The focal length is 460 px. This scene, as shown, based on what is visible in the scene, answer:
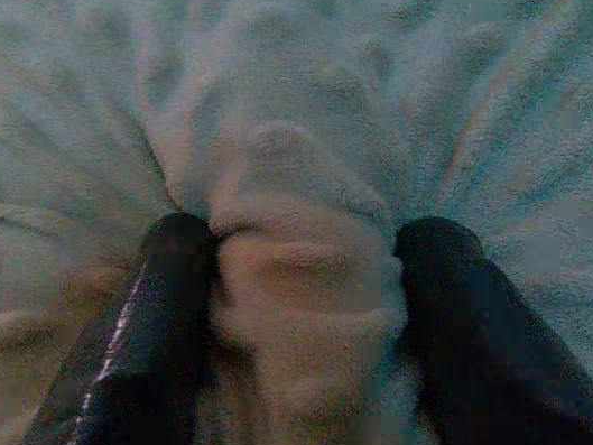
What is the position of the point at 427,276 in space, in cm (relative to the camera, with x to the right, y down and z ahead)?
(2.1, 0.9, 7.5)

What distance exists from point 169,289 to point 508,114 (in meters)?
0.077

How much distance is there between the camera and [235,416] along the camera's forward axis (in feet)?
0.236

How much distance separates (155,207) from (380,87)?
5.4 cm

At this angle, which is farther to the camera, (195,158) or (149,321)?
(195,158)

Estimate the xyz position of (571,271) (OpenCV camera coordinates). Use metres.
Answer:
(0.053, 0.009, 0.089)

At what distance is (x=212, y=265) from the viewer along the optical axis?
0.270ft

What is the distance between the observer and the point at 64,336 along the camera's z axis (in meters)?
0.083

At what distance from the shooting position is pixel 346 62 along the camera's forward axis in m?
0.094

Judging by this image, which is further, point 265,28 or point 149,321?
point 265,28

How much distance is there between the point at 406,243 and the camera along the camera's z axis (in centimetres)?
8.5

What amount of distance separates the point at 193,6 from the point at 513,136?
7.5 cm

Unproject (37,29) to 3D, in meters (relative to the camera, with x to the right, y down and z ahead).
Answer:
(-0.061, -0.045, 0.104)

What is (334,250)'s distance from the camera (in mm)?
74

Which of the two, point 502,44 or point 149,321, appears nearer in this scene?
point 149,321

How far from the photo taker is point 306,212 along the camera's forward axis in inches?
3.07

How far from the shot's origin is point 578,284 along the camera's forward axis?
0.088m

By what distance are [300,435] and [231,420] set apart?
0.013m

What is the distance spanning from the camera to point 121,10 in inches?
4.07

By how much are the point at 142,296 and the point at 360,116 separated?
53mm
